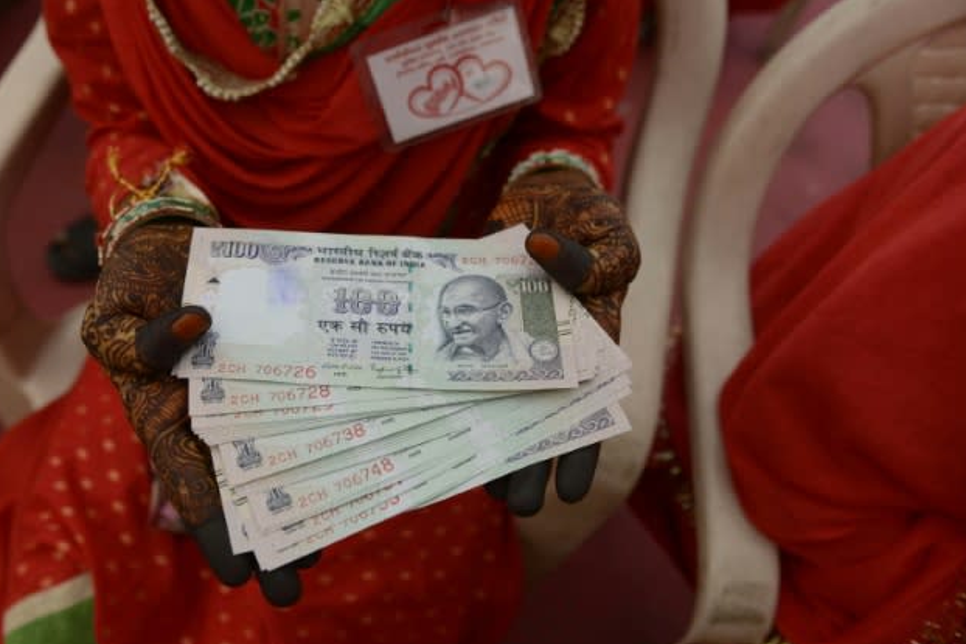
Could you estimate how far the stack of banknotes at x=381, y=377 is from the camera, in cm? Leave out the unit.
47.1
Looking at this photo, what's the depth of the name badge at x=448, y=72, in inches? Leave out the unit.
20.5
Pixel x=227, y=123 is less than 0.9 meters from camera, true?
Yes
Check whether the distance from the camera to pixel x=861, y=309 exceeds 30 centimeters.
Yes
